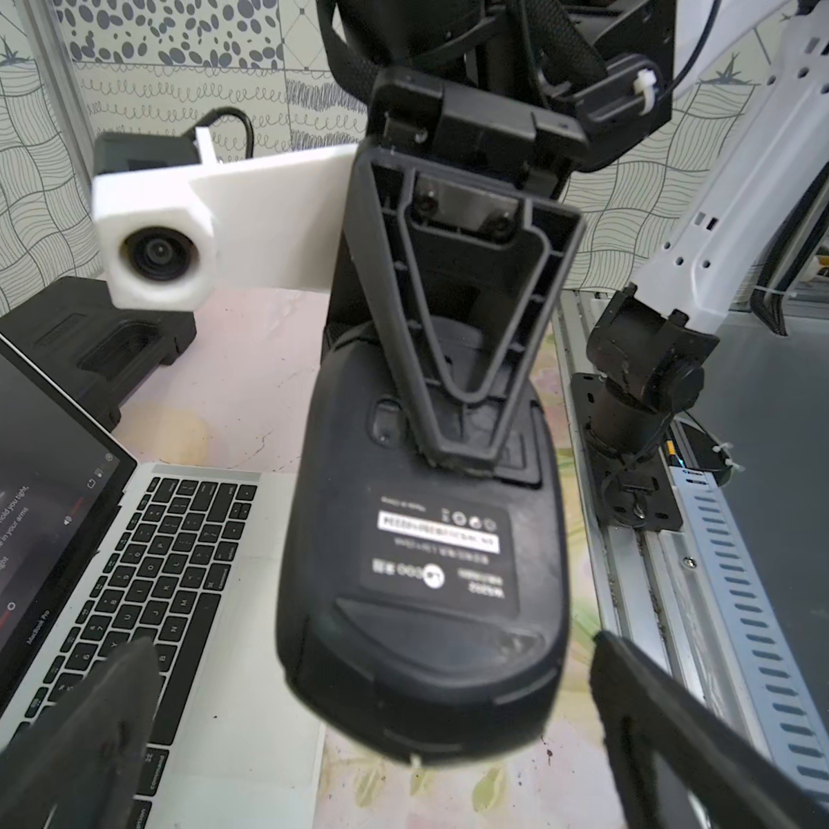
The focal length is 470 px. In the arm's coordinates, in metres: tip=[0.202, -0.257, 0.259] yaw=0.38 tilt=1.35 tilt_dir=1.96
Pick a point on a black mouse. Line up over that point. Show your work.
Black mouse: at (426, 623)
Going straight down, the gripper lands at: (374, 666)
Error right in the picture ≈ 0.010 m
Error up in the picture ≈ -0.004 m
Picture right, in the arm's axes = (cos(yaw), sin(yaw)) = (cos(0.38), sin(0.38)) = (0.929, 0.371)
Picture up, in the arm's axes = (-sin(yaw), cos(yaw)) = (-0.371, 0.929)
Move = error right × picture right + error up × picture up = 0.010 × (0.929, 0.371) + (-0.004) × (-0.371, 0.929) = (0.011, 0.000) m
Goal = tip + move = (0.202, -0.257) + (0.011, 0.000) = (0.213, -0.257) m
Length of the move = √(0.011² + 0.000²) = 0.011 m
Lined up already (within 0.02 m)? 0.011 < 0.02, so yes
